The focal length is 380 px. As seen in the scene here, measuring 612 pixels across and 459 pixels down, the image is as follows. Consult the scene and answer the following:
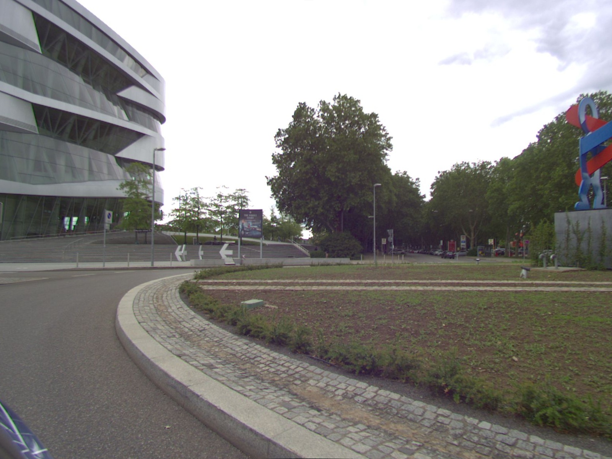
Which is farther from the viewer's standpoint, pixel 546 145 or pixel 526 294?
pixel 546 145

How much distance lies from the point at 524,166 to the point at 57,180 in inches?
3076

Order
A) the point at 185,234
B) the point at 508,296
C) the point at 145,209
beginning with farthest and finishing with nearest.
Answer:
1. the point at 185,234
2. the point at 145,209
3. the point at 508,296

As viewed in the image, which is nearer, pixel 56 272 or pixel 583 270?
pixel 583 270

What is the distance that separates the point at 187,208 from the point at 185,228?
3.23 metres

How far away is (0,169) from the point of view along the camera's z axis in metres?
60.5

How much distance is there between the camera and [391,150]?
5115cm

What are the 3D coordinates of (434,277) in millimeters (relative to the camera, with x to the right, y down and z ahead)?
(4117, 1477, 12144)

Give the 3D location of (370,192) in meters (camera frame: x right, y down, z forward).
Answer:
(8.43, -4.74, 50.12)

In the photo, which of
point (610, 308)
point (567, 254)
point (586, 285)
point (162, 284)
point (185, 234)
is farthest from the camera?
point (185, 234)

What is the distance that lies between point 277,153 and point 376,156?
14.6 meters

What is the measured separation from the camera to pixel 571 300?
7170 mm

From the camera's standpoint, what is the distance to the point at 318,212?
50.1 meters

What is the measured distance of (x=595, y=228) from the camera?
15072 mm

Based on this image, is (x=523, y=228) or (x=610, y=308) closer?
(x=610, y=308)

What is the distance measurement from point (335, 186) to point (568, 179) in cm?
2948

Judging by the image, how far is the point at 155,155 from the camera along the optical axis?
90.4ft

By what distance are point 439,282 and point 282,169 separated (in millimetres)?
43783

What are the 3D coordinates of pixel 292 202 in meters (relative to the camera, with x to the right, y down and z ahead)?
(-2.10, -3.98, 58.87)

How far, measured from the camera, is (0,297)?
10428 mm

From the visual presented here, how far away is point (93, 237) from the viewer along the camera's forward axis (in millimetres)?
69318

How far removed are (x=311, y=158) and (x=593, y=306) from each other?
4535 cm

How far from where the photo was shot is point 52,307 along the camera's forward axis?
27.3 ft
